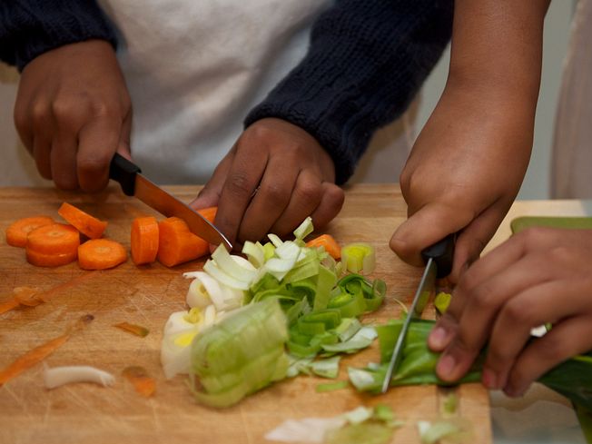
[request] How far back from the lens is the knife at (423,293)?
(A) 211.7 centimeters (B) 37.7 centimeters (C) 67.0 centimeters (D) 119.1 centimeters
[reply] C
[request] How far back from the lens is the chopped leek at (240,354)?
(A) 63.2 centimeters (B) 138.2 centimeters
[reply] A
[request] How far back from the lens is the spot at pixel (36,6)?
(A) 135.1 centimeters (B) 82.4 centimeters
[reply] B
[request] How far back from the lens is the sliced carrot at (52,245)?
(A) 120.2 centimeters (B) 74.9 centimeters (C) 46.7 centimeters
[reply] B
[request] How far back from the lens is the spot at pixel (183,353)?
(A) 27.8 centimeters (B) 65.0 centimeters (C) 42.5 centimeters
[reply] B
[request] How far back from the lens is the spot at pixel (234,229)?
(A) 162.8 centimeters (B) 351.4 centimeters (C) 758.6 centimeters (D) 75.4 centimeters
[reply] D
